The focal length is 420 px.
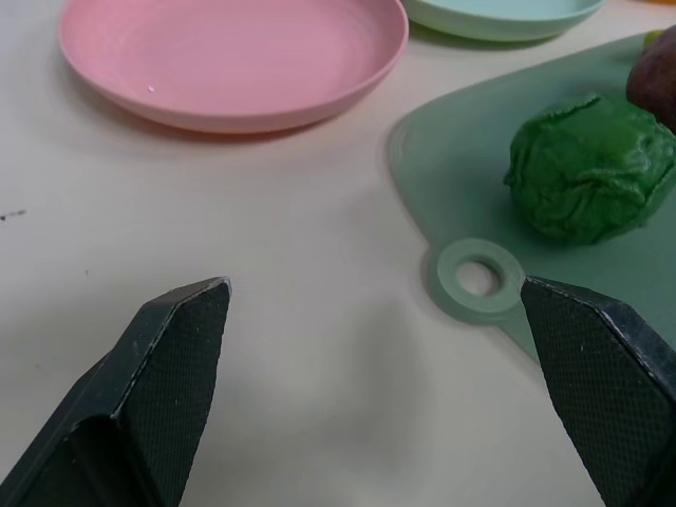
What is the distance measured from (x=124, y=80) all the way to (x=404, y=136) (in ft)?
0.51

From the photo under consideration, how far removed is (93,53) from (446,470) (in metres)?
0.27

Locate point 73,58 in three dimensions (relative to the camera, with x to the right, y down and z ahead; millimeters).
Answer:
(-133, -99, 207)

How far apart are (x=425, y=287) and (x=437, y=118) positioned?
106mm

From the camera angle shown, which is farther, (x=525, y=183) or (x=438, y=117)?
(x=438, y=117)

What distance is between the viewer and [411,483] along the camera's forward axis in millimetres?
124

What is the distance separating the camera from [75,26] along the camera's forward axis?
8.87 inches

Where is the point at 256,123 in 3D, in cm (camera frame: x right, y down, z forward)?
(-3.8, -6.2, 19.5)

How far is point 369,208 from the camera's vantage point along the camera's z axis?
0.624 ft

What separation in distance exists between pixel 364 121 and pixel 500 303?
0.12 meters

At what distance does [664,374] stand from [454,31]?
0.855 ft

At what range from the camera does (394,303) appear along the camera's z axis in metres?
0.16

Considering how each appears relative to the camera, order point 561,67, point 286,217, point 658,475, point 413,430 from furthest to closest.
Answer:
point 561,67 > point 286,217 > point 413,430 > point 658,475

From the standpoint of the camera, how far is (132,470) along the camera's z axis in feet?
0.20

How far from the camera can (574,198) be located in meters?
0.15

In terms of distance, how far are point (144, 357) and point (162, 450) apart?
0.051ft

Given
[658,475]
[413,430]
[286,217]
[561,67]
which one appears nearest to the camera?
[658,475]

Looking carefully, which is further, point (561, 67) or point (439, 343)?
point (561, 67)

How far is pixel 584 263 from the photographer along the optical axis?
6.70 inches

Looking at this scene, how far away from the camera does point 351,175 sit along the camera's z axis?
0.20 meters

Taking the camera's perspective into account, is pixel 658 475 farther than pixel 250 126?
No

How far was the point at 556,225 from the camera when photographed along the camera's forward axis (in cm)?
16.0

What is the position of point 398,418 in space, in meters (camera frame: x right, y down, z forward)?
(0.020, 0.054, 0.136)
